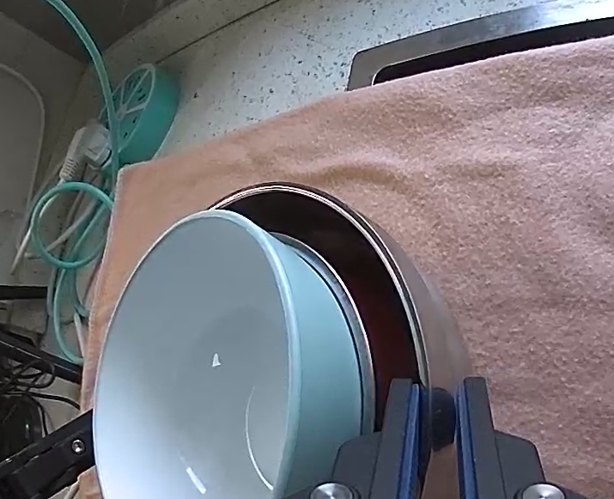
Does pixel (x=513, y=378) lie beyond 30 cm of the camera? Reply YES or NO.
NO
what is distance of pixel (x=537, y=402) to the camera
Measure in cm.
16.2 cm
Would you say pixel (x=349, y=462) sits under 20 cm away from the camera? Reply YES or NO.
YES
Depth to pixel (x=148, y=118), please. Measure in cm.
45.5 cm
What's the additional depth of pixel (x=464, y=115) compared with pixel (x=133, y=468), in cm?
5.4 cm
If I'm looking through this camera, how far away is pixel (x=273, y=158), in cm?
29.5 cm
